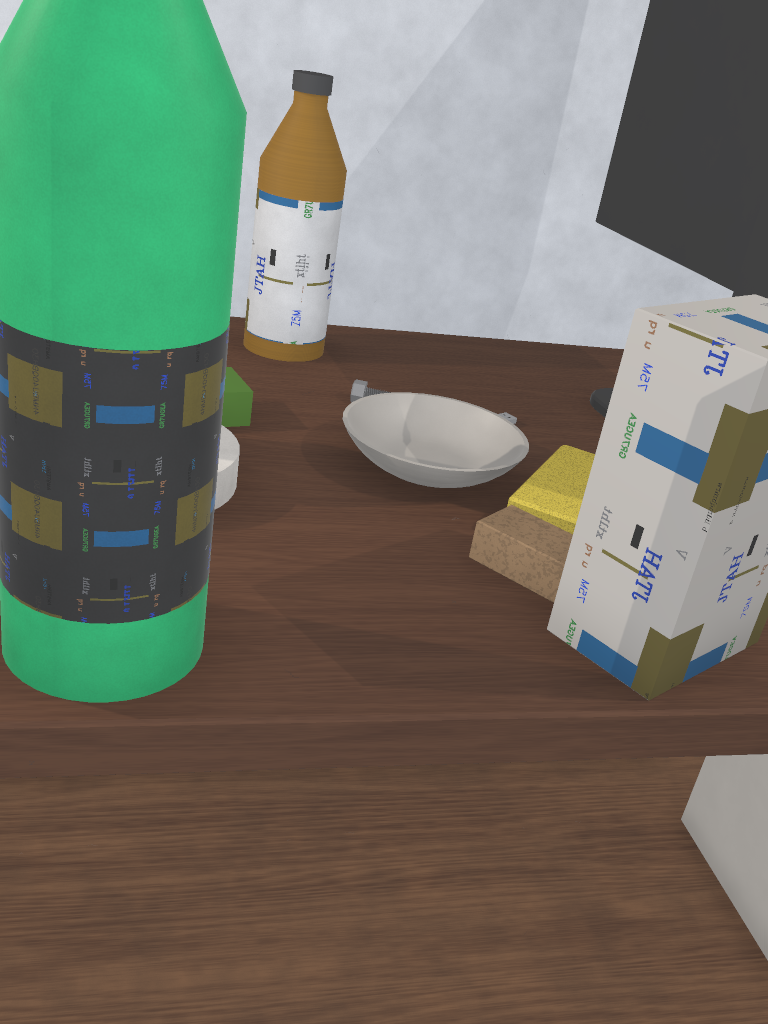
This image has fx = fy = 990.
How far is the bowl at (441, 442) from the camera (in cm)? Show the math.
Real size ≈ 11.8 cm
Opposite edges: (344, 423), (522, 458)
Size in the image = √((522 - 344)² + (458 - 423)²) = 181 px
Depth = focal length · real size / size in the image = 990 · 11.8 / 181 = 64.5 cm
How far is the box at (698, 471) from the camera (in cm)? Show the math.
Real size ≈ 19.9 cm
Opposite edges: (637, 692), (747, 295)
Size in the image = √((747 - 637)² + (692 - 295)²) = 412 px
Depth = focal length · real size / size in the image = 990 · 19.9 / 412 = 47.8 cm
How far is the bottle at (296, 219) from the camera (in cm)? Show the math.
Real size ≈ 21.7 cm
Opposite edges: (279, 359), (315, 72)
Size in the image = √((315 - 279)² + (359 - 72)²) = 289 px
Depth = focal length · real size / size in the image = 990 · 21.7 / 289 = 74.3 cm
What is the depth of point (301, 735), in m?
0.43
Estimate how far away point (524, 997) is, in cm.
109.4
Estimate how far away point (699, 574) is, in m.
0.44
